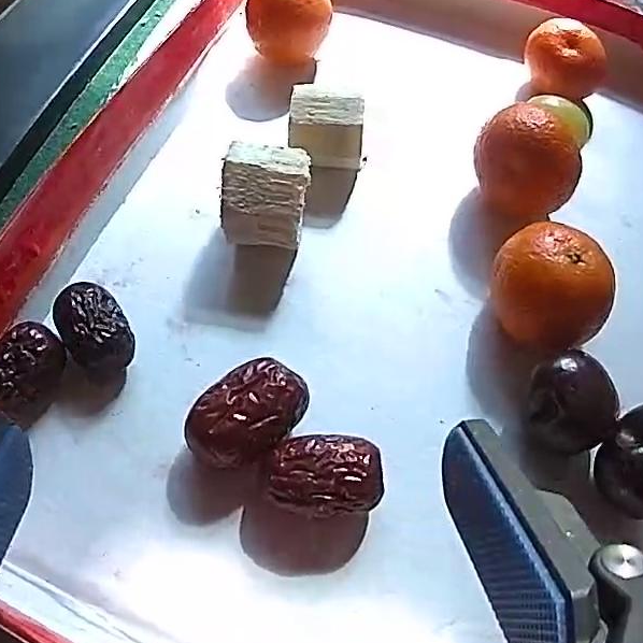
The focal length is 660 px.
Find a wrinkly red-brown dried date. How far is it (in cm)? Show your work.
Location: (234, 424)
Endpoints: (193, 454), (296, 374)
Size in pixels = √((296 - 193)² + (454 - 374)²) = 130 px
Physical size ≈ 3.2 cm
Distance from the camera = focal length × physical size / size in pixels = 660 × 3.2 / 130 = 16.2 cm
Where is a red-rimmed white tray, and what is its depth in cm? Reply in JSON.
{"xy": [151, 569], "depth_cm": 14.8}
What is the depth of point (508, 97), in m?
0.249
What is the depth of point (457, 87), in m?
0.253
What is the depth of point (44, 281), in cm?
19.8
